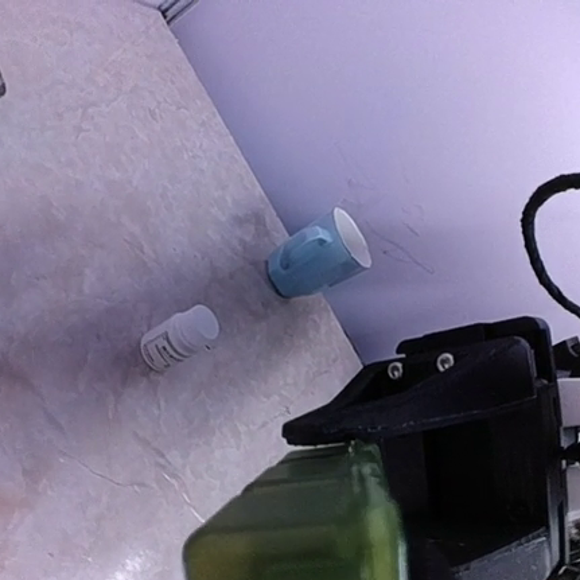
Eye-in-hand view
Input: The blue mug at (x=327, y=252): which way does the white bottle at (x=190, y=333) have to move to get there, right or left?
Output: right
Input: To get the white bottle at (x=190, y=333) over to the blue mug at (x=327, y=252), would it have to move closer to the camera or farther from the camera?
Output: farther
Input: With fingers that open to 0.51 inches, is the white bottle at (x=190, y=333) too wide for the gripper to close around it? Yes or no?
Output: yes
